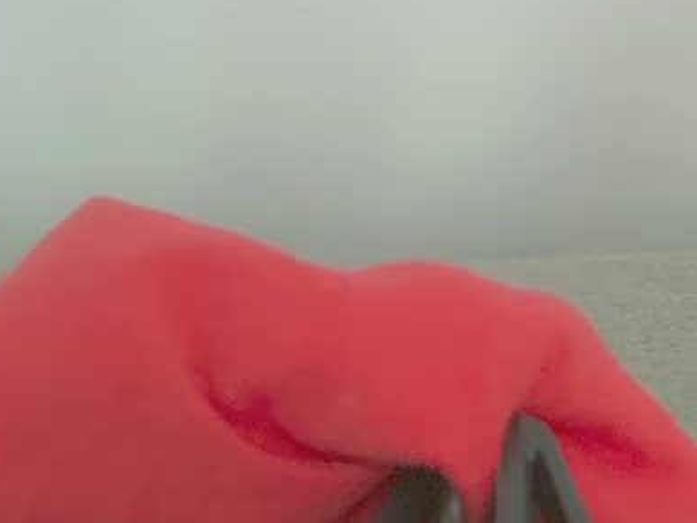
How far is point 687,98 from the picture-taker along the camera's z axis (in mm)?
409

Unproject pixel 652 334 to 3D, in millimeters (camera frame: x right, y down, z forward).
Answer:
(105, 25, 297)

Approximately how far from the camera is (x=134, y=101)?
0.406m

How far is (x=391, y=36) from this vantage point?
38.4 centimetres

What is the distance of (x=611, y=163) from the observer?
0.437 m

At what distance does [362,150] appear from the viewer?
42.9 cm

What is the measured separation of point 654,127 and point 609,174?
3.4cm

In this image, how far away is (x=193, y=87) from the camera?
402 mm

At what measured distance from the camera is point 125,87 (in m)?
0.402

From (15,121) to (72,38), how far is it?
0.054 meters

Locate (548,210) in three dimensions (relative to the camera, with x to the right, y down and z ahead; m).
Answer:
(0.104, -0.027, 0.460)

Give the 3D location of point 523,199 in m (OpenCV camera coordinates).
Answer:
(0.090, -0.032, 0.454)

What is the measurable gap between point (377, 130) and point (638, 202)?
147mm

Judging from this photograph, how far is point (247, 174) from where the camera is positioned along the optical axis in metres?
0.438

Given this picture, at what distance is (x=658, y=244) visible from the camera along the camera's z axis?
48.0cm
